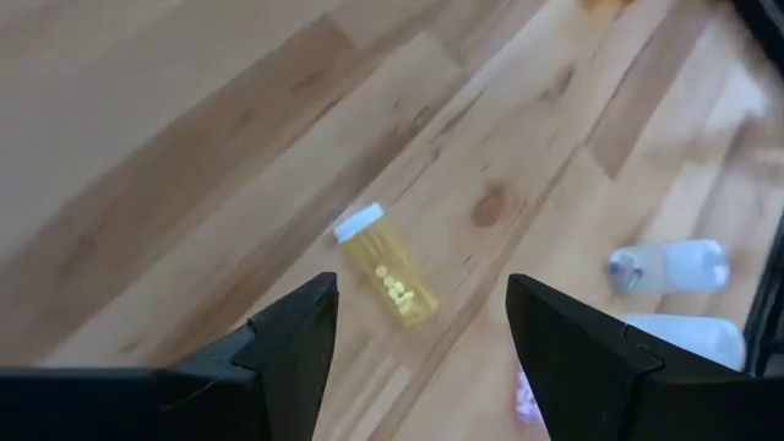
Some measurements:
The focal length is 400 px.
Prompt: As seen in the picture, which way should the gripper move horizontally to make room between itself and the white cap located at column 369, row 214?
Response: right

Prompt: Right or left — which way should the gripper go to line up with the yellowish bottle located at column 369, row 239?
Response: left

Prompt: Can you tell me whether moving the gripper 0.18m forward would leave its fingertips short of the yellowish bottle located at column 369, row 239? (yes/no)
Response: No.

